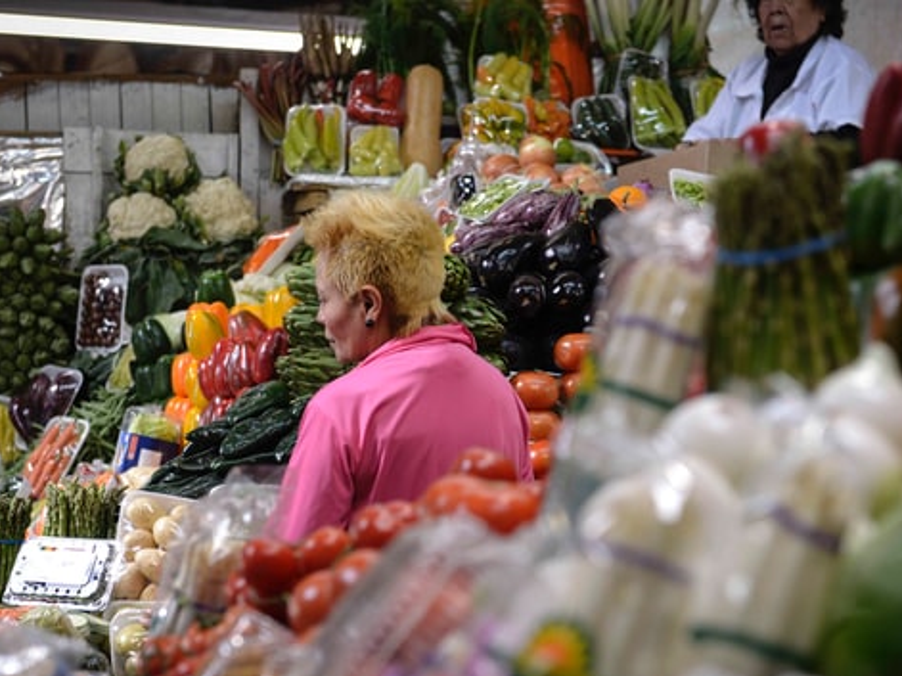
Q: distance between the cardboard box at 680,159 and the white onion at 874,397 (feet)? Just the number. 10.8
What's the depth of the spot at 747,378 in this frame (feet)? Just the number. 6.1
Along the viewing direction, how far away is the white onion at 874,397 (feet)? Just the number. 5.6
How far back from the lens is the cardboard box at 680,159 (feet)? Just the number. 16.2
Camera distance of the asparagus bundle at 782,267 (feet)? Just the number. 6.2
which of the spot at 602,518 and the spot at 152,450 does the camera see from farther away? spot at 152,450
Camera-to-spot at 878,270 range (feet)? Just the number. 6.7
